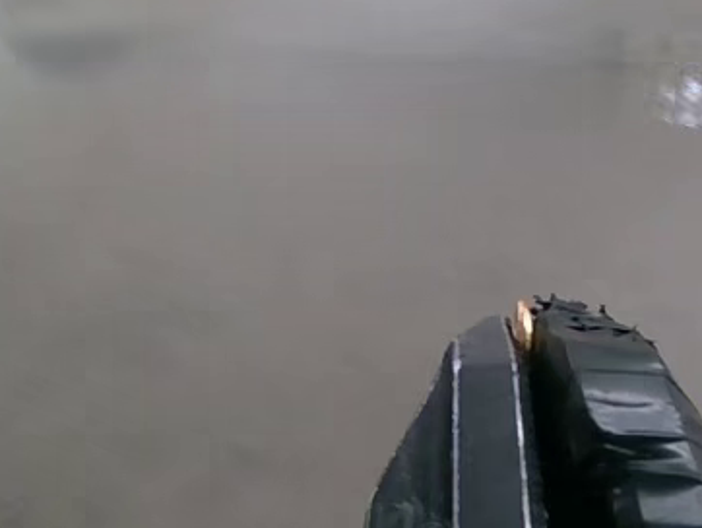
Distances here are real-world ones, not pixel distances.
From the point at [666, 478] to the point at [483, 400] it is 1.8 cm.
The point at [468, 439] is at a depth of 6.7 cm.
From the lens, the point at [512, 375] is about 7.4 cm away.
